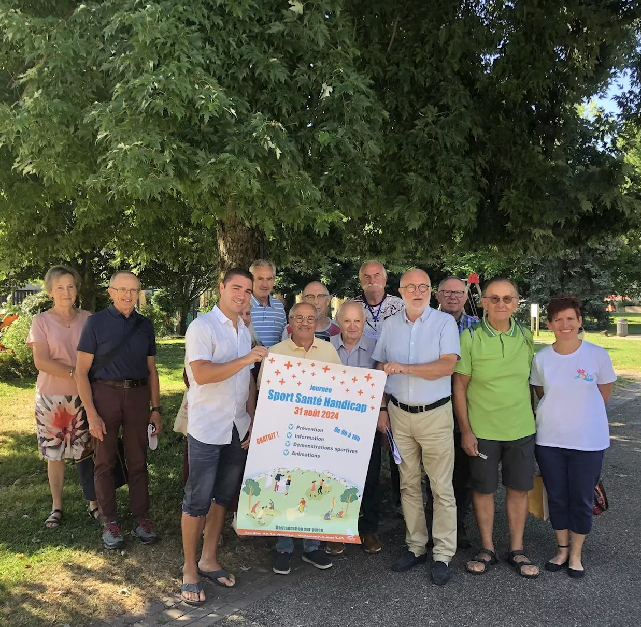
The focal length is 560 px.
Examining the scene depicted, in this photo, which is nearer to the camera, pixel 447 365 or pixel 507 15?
pixel 447 365

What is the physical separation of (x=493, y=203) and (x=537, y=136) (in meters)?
0.91

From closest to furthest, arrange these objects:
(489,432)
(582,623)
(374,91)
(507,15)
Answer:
1. (582,623)
2. (489,432)
3. (374,91)
4. (507,15)

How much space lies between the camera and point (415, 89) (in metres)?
5.82

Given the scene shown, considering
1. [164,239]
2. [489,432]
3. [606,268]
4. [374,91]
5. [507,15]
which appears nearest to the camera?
[489,432]

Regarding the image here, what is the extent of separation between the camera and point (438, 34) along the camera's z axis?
18.3ft

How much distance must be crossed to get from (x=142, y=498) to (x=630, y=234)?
6354 millimetres

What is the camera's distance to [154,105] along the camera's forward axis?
11.3 ft

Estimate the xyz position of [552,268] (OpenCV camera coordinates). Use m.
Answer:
(13.30, -2.55, 32.03)

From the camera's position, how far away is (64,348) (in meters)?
4.47

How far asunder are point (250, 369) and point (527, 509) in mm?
2309

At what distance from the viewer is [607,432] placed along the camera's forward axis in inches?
159

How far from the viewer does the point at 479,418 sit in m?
4.01

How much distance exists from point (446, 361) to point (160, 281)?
2122 cm

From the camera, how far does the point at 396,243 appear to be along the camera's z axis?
844 centimetres

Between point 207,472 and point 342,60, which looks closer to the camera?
point 207,472

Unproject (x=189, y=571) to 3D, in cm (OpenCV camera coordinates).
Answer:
(-84, 167, 362)

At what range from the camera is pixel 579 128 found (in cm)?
642

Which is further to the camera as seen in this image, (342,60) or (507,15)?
(507,15)

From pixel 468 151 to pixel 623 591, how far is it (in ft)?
14.7

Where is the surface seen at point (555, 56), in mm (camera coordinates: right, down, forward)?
(2562, -2804, 6069)

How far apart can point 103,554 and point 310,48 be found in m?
4.11

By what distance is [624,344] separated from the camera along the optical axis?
22.9 meters
